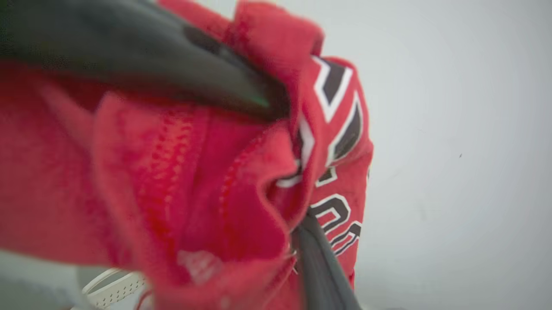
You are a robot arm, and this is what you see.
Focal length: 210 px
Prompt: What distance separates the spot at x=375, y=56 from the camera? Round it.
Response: Roughly 0.51 m from the viewpoint.

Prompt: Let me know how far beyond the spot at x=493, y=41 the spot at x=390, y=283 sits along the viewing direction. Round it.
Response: The gap is 0.22 m.

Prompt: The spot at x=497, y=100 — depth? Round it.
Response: Approximately 0.42 m.

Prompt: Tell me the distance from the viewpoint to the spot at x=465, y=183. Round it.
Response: Approximately 0.48 m.

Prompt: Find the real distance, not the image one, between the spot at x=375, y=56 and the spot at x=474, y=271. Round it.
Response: 0.60 m

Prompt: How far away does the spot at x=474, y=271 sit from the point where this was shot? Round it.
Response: It's roughly 0.50 m from the lens.

